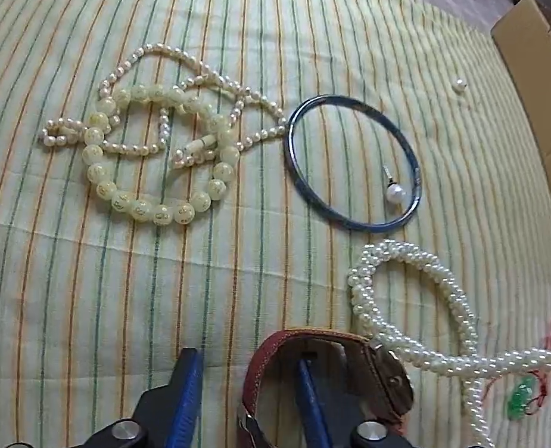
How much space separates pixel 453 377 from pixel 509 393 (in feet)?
0.165

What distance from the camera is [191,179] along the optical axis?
0.440 ft

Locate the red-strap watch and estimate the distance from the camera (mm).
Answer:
[393,379], 114 mm

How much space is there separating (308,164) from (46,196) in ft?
0.341

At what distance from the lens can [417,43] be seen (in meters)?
0.217

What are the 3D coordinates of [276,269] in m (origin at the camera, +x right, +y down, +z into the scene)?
(0.000, 0.016, 0.132)

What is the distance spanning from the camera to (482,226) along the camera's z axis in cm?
17.7

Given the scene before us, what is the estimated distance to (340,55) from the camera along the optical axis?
18.4cm

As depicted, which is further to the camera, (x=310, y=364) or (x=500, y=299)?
(x=500, y=299)

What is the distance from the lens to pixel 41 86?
127 mm

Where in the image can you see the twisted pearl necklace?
(417, 297)

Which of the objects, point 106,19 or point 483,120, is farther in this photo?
point 483,120

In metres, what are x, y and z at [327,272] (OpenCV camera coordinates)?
(0.020, 0.018, 0.138)

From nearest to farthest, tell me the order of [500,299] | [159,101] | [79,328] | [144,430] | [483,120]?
1. [144,430]
2. [79,328]
3. [159,101]
4. [500,299]
5. [483,120]

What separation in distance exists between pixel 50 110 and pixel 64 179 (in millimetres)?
34

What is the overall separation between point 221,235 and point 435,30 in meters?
0.232

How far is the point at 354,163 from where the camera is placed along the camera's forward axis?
159 millimetres

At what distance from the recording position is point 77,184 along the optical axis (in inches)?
4.72

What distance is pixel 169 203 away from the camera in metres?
0.128
